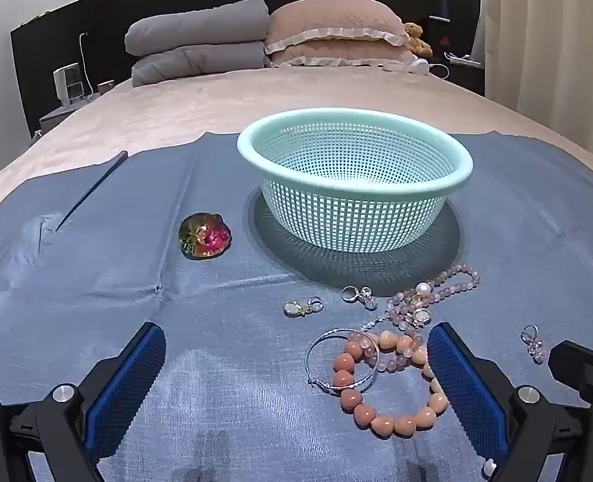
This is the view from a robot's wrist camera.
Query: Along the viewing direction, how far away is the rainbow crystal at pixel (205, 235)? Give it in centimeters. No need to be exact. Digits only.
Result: 27
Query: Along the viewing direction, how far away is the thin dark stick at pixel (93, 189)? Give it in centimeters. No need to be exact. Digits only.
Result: 38
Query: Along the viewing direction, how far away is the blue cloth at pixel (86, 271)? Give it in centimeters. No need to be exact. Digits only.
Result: 25
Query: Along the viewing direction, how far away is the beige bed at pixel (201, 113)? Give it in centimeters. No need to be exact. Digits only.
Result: 64
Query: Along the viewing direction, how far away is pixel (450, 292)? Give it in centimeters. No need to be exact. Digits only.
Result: 23
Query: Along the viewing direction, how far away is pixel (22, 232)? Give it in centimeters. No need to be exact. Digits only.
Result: 28
